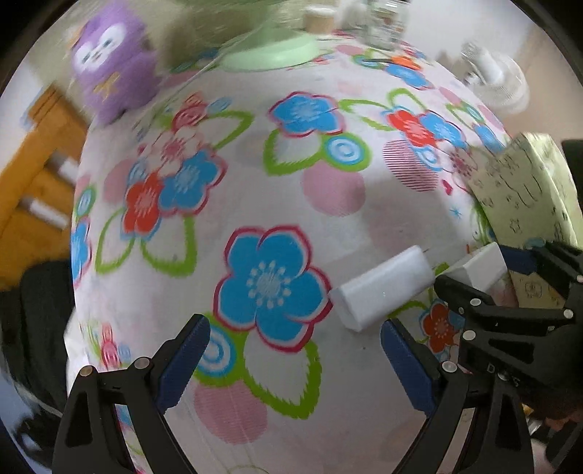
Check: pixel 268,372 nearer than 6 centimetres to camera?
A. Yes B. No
B. No
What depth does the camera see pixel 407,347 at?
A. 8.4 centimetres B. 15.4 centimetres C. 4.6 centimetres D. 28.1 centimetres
A. 8.4 centimetres
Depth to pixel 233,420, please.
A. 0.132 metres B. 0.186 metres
A. 0.132 metres
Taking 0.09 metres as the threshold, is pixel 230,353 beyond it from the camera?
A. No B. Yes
B. Yes
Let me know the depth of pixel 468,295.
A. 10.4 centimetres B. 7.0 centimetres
A. 10.4 centimetres
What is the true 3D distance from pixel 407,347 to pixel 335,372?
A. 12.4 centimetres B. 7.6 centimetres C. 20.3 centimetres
B. 7.6 centimetres
